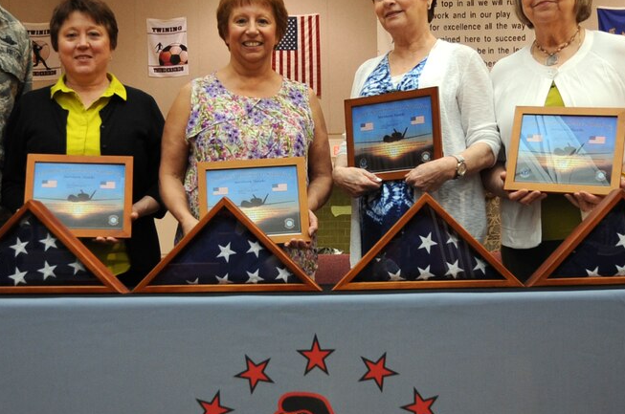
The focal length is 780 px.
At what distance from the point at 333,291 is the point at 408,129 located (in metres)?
0.62

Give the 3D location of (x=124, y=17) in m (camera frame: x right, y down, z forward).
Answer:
(-2.32, -2.34, 9.64)

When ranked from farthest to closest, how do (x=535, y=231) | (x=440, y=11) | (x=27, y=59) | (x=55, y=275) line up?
(x=440, y=11) > (x=27, y=59) > (x=535, y=231) > (x=55, y=275)

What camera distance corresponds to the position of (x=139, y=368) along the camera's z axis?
155cm

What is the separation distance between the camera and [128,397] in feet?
5.08

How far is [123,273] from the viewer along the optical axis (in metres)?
2.22

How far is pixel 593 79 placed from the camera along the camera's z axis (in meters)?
2.15

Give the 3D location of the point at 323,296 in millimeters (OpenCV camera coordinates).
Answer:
(23, 182, 1568)

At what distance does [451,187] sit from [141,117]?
3.13 feet

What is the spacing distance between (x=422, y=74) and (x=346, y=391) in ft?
3.52

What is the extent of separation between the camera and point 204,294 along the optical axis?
5.38 ft

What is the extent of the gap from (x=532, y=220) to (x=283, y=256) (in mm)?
779

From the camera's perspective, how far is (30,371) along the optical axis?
1.55 m

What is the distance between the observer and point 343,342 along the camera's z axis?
155 cm

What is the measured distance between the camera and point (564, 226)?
6.85 ft

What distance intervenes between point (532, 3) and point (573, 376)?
1.14 m

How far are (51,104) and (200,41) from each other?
24.6ft

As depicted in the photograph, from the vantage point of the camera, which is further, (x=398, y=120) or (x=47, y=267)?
(x=398, y=120)

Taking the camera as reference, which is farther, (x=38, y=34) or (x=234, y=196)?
(x=38, y=34)

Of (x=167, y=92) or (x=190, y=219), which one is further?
(x=167, y=92)

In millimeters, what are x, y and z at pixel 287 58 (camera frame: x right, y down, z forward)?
(-297, -1773, 9301)

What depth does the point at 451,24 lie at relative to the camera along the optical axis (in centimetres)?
936

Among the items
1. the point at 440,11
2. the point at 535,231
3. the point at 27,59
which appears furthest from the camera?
the point at 440,11
